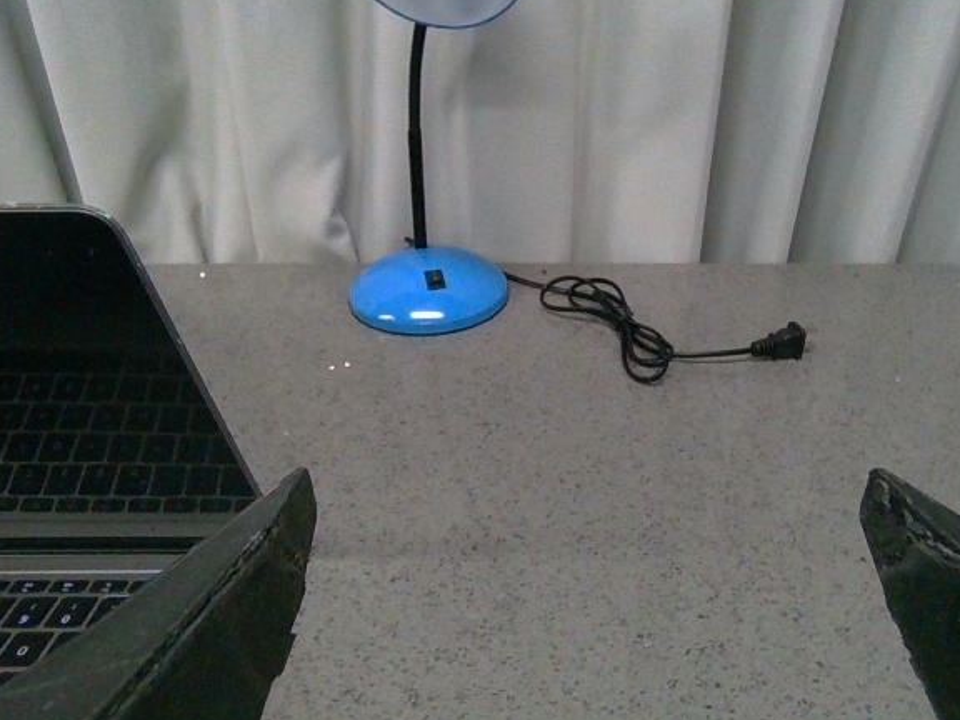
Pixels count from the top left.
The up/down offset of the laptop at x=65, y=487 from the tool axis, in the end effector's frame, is 138 millimeters down.
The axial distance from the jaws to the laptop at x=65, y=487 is 146 millimeters.
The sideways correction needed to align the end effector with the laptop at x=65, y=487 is 213 millimeters left.
